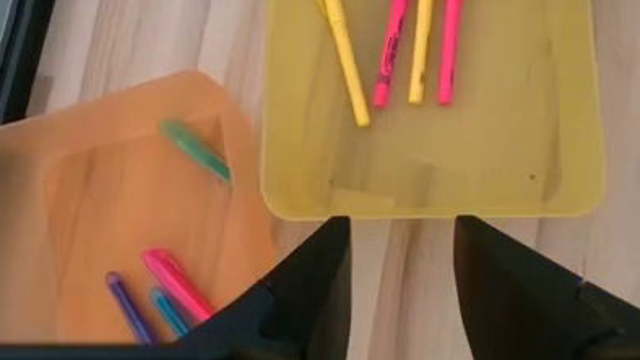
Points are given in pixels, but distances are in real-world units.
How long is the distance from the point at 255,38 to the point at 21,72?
18.6 centimetres

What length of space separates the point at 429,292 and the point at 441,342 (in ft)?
0.106

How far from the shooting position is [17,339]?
37.7cm

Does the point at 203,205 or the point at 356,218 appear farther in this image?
the point at 203,205

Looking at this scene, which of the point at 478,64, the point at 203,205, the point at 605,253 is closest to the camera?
the point at 605,253

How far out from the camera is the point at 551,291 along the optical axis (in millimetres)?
70

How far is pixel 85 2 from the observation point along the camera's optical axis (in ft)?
1.380

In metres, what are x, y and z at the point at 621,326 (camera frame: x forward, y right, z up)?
(0.059, 0.035, -0.017)

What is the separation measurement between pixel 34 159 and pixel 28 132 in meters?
0.043

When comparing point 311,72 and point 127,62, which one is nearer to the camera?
point 311,72

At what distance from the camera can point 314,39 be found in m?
0.373

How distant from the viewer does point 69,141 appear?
15.17 inches

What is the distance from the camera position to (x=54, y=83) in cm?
42.0

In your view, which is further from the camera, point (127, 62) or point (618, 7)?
point (127, 62)

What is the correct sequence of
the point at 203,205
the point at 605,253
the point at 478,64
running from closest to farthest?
the point at 605,253 < the point at 478,64 < the point at 203,205

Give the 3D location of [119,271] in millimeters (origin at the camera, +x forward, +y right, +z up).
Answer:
(392, -143, -66)

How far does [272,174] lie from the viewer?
1.033ft

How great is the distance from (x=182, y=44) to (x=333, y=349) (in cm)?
35.7

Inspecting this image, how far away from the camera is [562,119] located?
33.1 cm

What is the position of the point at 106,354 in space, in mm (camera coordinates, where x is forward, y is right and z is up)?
(37, -14, -12)

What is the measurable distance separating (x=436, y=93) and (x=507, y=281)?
0.289 metres

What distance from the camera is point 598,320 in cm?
6.1
